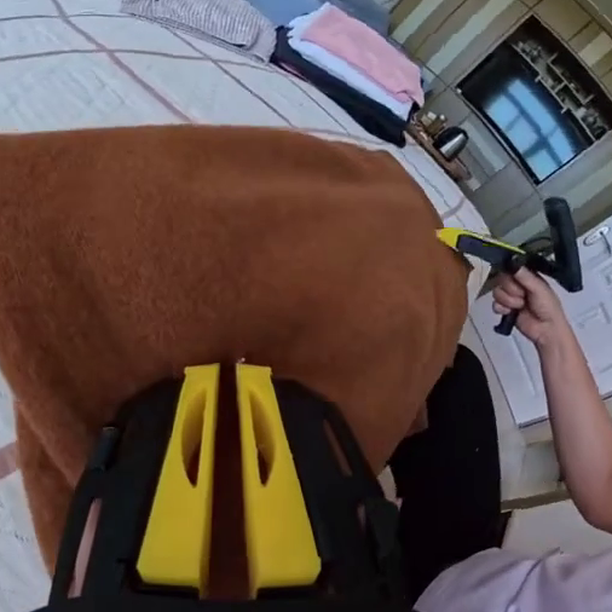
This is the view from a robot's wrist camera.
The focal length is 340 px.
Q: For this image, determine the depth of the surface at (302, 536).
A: 6.2 centimetres
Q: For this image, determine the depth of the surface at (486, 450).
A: 51.6 centimetres
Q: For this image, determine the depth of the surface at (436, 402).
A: 52.2 centimetres
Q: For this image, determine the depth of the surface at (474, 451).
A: 50.2 centimetres
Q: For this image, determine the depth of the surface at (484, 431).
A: 53.4 centimetres
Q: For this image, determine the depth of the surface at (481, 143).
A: 336.9 centimetres
